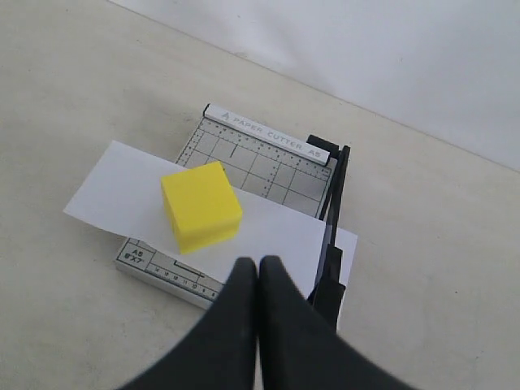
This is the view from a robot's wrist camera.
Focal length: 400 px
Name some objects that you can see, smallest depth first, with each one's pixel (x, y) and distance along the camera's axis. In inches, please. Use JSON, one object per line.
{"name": "yellow cube", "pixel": [202, 208], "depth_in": 14.7}
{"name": "white paper sheet", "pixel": [121, 195], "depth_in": 17.0}
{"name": "paper cutter", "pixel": [256, 158], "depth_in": 19.0}

